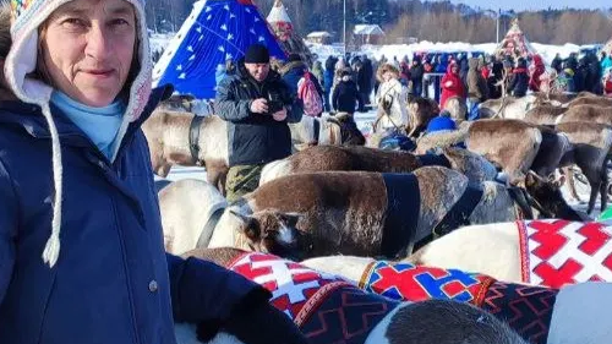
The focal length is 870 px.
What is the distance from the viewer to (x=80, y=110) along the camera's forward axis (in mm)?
1697

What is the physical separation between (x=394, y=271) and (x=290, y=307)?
0.66m

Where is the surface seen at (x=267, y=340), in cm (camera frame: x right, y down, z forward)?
(-10, 43, 218)

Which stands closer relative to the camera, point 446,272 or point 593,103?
point 446,272

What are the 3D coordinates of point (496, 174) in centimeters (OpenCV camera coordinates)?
(170, 3, 789)

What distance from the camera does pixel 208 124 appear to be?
37.1 ft

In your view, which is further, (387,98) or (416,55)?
(416,55)

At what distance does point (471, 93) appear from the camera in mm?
21209

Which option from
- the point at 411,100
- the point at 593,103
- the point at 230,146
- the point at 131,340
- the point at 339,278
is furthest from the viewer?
the point at 593,103

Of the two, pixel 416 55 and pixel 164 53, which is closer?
pixel 164 53

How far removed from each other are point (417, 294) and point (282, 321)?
4.10ft

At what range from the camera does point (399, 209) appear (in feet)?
19.1

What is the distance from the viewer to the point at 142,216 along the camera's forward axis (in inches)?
68.0

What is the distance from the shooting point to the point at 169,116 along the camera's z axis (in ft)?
38.7

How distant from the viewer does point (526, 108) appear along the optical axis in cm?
1661

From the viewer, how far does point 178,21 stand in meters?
76.0

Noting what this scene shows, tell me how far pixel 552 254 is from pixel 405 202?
6.63 ft

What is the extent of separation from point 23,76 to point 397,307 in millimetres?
1693

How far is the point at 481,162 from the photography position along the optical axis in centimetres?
797

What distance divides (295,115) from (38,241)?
6737 mm

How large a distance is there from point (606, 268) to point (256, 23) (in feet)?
45.1

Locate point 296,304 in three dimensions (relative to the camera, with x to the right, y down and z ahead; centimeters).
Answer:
(-3, 47, 308)

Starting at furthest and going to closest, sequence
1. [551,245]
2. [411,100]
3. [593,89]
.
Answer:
[593,89], [411,100], [551,245]
